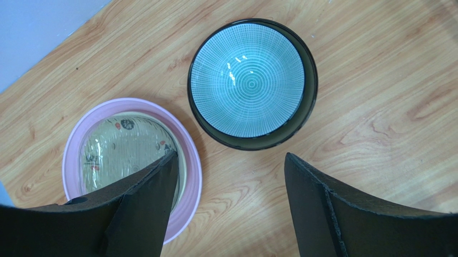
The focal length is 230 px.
Side to side, the width of the teal bowl is about 0.126 meters.
distance from the teal bowl located at (253, 75) to the pink plate located at (115, 106) is roughly 0.181 meters
The pink plate lies at roughly 0.298 meters from the camera.
